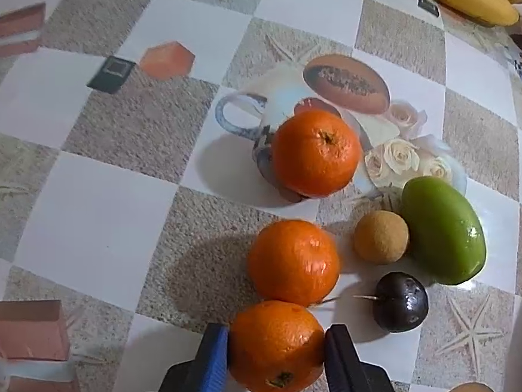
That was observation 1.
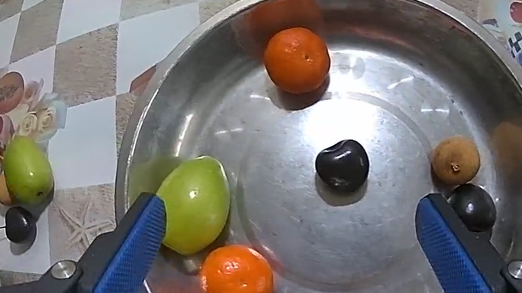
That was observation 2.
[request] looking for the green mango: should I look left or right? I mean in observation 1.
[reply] right
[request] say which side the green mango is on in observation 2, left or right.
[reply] left
